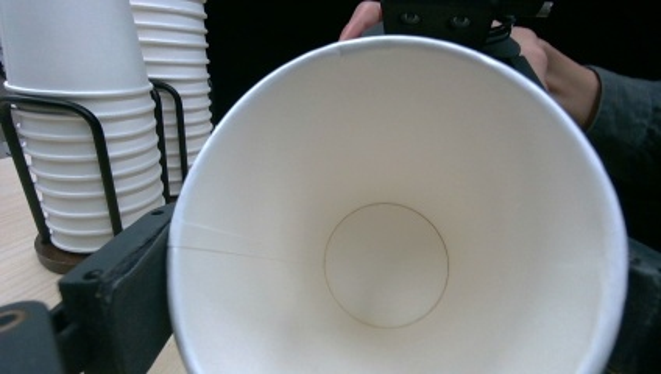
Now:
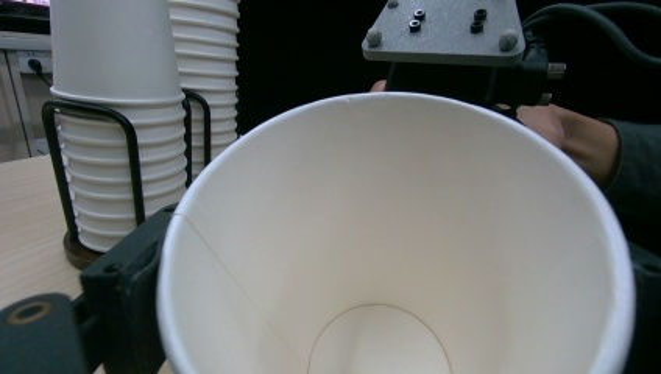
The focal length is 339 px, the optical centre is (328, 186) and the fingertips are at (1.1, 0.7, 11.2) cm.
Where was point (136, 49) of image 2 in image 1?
[95, 37]
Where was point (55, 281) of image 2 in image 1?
[29, 285]
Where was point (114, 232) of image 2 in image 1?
[88, 232]
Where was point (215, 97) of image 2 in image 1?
[186, 86]
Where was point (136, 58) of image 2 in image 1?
[95, 47]
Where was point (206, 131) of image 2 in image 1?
[179, 122]
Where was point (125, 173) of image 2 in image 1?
[94, 169]
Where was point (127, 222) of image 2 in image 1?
[100, 220]
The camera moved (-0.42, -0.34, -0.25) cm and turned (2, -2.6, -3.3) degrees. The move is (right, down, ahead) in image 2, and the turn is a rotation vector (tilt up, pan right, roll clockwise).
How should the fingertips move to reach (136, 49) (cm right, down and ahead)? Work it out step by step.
Match in image 1: (95, 37)
Lens distortion: small
Corrected for the turn = (95, 37) rotated by (-2, 2.6, 3.3) degrees = (128, 43)
Parallax in x = 128 − 136 = -8 px, too small to triangulate
Depth by eye ≈ 22.7 cm
Right of the camera ≈ -13.0 cm
Down from the camera ≈ -9.3 cm
From the fingertips = (right, down, depth) − fingertips = (-13.0, -9.3, 22.7) − (1.1, 0.7, 11.2) = (-14.1, -10.0, 11.5) cm
Would closing now pinch that exact spot? no
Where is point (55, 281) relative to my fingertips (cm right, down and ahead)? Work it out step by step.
Match in image 1: (29, 285)
Lens distortion: small
Corrected for the turn = (29, 285) rotated by (-2, 2.6, 3.3) degrees = (47, 277)
Parallax in x = 47 − 55 = -8 px, too small to triangulate
Depth by eye ≈ 24.9 cm
Right of the camera ≈ -20.4 cm
Down from the camera ≈ 7.1 cm
From the fingertips = (right, down, depth) − fingertips = (-20.4, 7.1, 24.9) − (1.1, 0.7, 11.2) = (-21.5, 6.4, 13.7) cm
Would closing now pinch that exact spot? no
